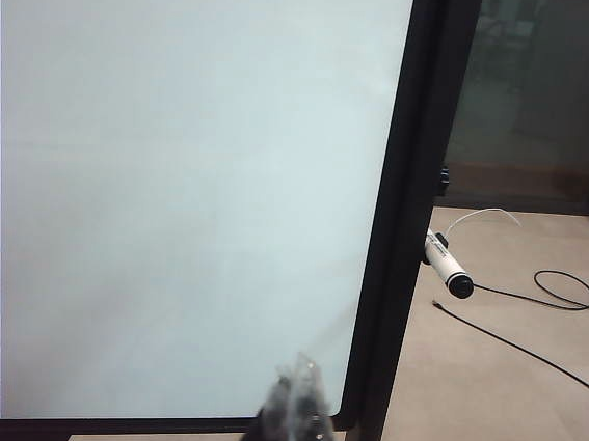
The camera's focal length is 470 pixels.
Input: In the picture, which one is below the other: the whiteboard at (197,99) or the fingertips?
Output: the fingertips
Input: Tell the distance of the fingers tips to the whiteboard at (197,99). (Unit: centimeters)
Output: 22.5
